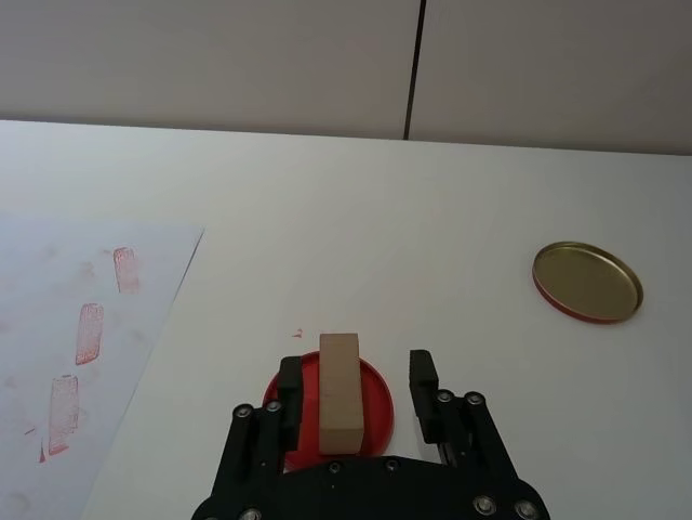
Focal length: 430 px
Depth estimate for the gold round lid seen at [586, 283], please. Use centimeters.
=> 30.1 centimeters or so.
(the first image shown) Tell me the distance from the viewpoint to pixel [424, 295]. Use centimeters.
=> 30.0 centimeters.
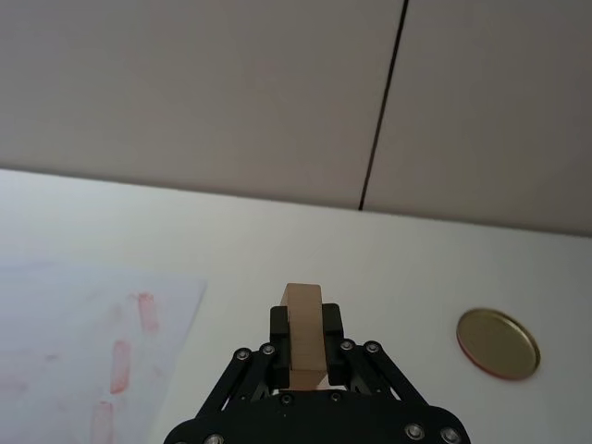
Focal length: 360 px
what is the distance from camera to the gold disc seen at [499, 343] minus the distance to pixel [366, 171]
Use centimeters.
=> -11.1 centimeters.
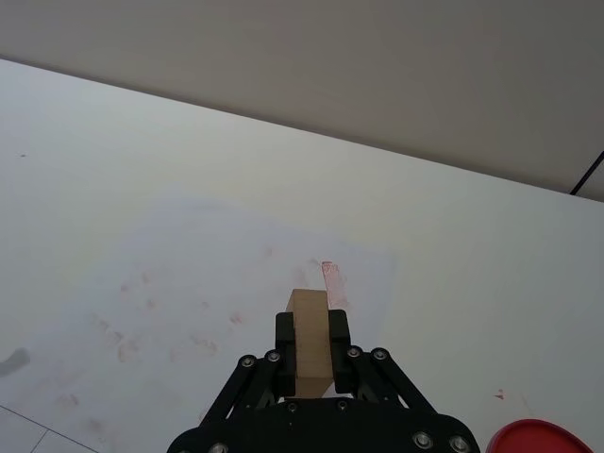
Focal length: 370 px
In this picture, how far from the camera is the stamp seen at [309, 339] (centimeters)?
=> Around 17.9 centimeters.
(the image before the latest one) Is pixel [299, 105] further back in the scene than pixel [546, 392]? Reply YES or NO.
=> YES
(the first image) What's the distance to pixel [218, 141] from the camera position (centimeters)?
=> Pixel [218, 141] sits about 41.2 centimeters away.
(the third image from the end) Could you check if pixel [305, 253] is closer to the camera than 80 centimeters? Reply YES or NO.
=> YES
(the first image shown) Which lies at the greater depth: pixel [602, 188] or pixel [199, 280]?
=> Pixel [602, 188] is the more distant one.
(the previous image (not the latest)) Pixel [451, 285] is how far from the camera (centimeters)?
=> It's about 38.3 centimeters away.
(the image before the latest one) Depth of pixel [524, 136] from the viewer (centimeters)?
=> Looks like 39.6 centimeters.
